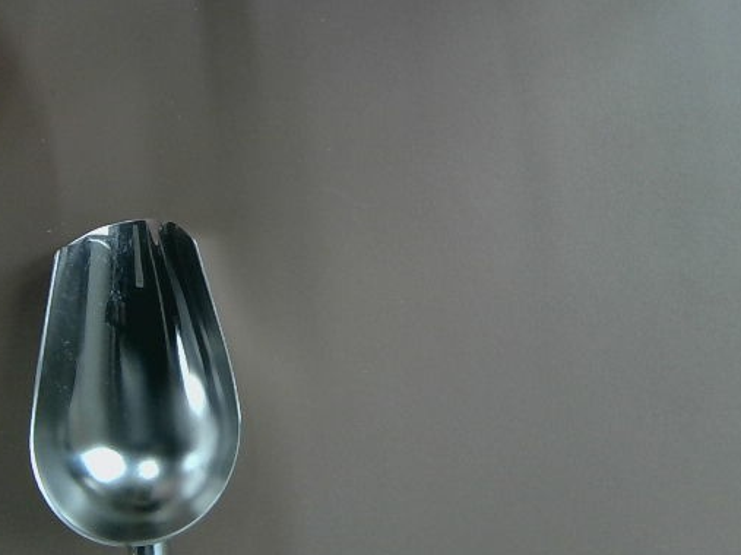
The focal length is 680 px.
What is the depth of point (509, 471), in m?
0.338
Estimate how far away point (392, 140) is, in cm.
34.3
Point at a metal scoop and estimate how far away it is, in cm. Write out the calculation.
Pixel: (136, 402)
Endpoints: (37, 378), (238, 400)
Size in the image = √((238 - 37)² + (400 - 378)²) = 202 px
Actual size ≈ 9.4 cm
Depth = focal length · actual size / size in the image = 680 · 9.4 / 202 = 31.6 cm
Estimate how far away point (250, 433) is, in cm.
34.4
